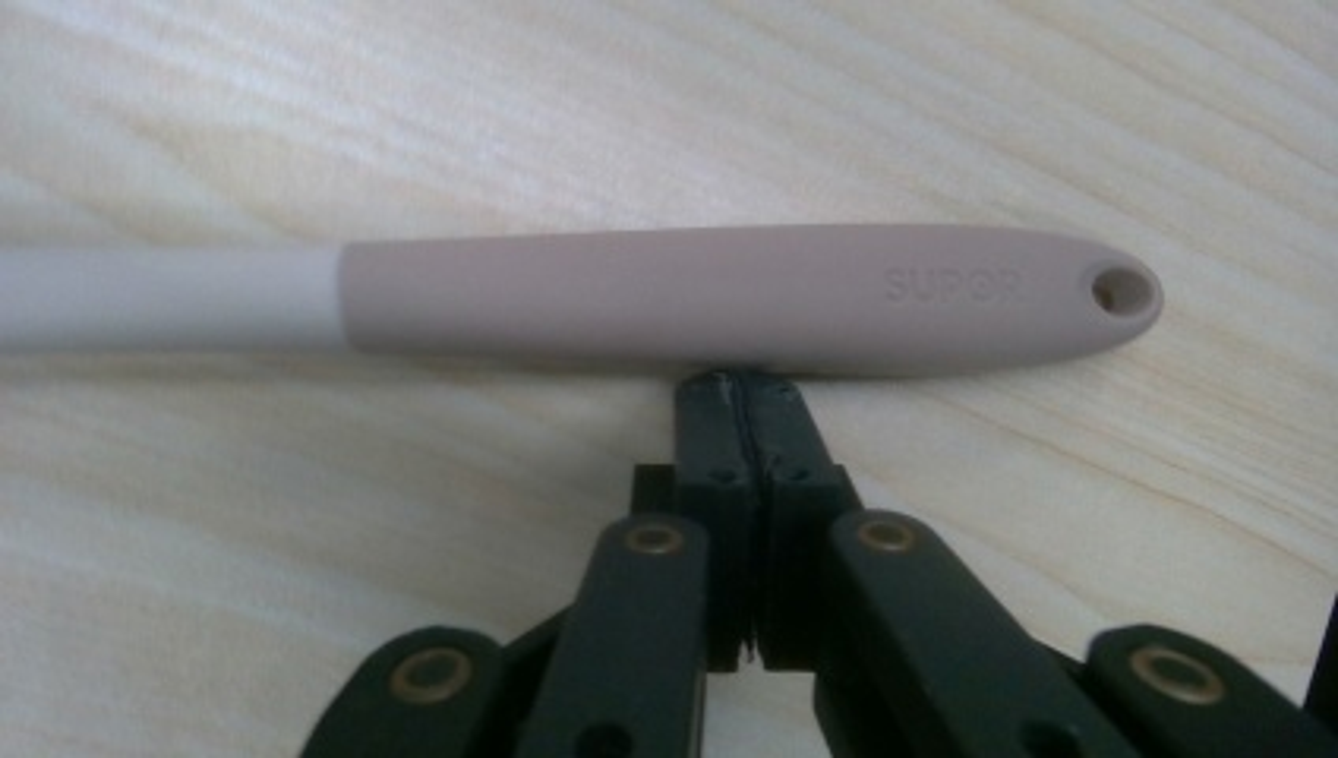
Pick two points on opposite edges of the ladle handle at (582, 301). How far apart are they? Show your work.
True size ≈ 2.0 cm
Endpoints: (582, 235), (582, 367)
Apparent size = 367 - 235 = 132 px
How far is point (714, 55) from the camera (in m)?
0.12
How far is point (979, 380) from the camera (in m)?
0.13
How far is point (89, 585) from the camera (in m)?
0.10
